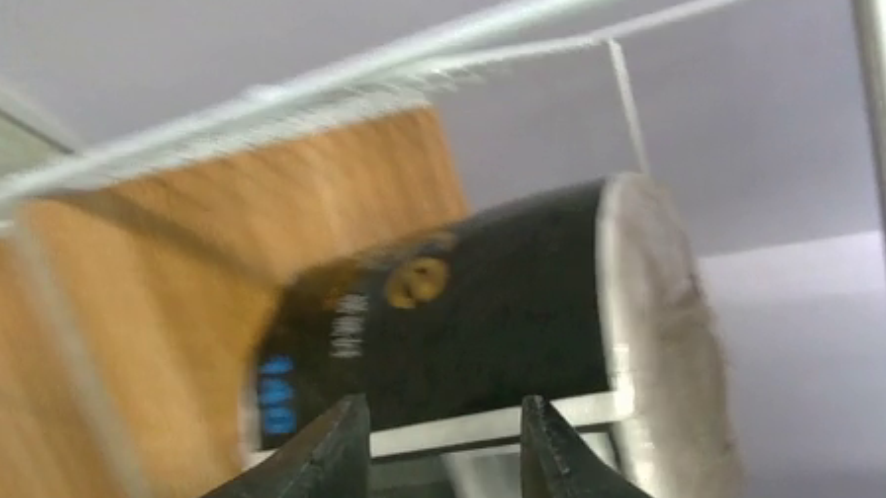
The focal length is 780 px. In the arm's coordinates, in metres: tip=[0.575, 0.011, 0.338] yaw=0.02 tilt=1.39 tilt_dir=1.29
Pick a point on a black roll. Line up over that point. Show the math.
Black roll: pixel (455, 323)
Going straight down, the gripper lands at: (441, 413)
Offset right in the picture ~ 0.018 m
Offset up in the picture ~ 0.026 m
Picture right, in the arm's axes = (cos(yaw), sin(yaw)) = (cos(0.02), sin(0.02)) = (1.000, 0.020)
Picture up, in the arm's axes = (-sin(yaw), cos(yaw)) = (-0.020, 1.000)
Move = offset right * picture right + offset up * picture up = 0.018 * (1.000, 0.020) + 0.026 * (-0.020, 1.000) = (0.017, 0.026) m
Goal = tip + move = (0.575, 0.011) + (0.017, 0.026) = (0.592, 0.037) m
Distance to move = sqrt(0.017**2 + 0.026**2) = 0.031 m
Lined up already (within 0.02 m)? 0.031 >= 0.02, so no
